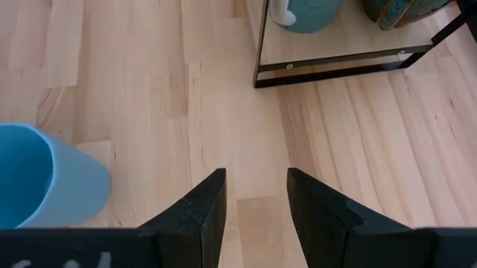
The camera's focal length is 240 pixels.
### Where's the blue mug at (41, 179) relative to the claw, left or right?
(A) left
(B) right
(A) left

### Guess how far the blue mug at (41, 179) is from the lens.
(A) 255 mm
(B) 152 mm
(A) 255 mm

